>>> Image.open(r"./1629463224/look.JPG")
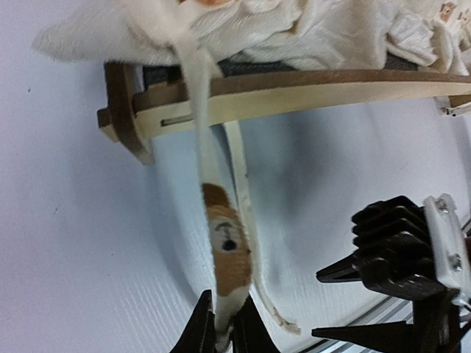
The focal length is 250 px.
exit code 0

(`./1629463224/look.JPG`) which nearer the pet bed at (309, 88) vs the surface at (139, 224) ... the pet bed at (309, 88)
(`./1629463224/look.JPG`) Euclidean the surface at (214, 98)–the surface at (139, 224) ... 12.7 centimeters
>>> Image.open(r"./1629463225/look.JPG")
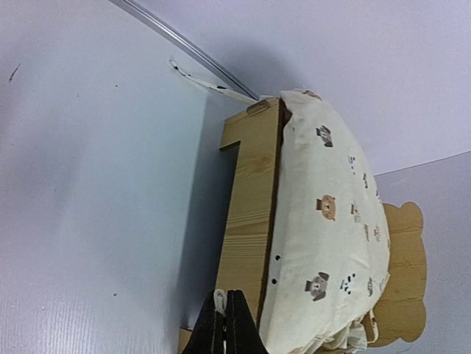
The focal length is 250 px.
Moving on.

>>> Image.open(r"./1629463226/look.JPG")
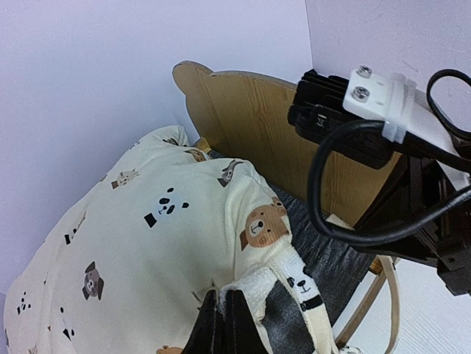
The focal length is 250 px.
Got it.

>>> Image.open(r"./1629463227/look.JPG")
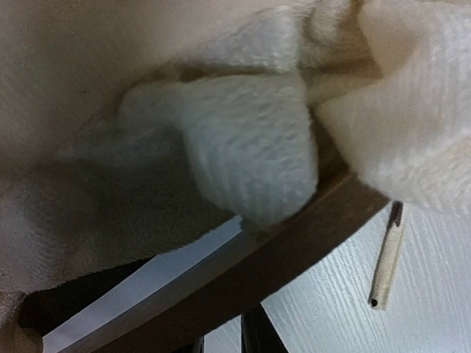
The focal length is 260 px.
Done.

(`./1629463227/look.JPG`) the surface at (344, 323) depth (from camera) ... 13.8 centimeters
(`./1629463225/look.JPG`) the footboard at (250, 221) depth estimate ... 28.3 centimeters
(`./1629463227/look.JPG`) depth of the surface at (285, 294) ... 14.4 centimeters
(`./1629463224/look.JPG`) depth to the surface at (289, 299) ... 21.0 centimeters
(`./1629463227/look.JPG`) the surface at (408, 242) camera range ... 13.5 centimeters
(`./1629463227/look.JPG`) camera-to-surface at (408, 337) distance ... 13.1 centimeters
